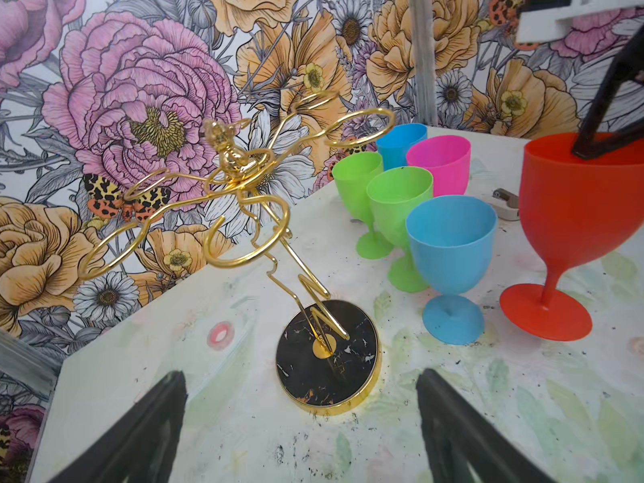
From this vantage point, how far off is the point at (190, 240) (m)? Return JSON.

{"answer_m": 0.653}

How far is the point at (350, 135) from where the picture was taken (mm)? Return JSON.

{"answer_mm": 783}

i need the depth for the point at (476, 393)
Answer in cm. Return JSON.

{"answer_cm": 32.7}

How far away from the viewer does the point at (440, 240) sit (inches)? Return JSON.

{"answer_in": 13.6}

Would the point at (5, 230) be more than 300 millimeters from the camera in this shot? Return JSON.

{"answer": true}

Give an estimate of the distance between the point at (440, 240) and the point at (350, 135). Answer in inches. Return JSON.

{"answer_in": 20.7}

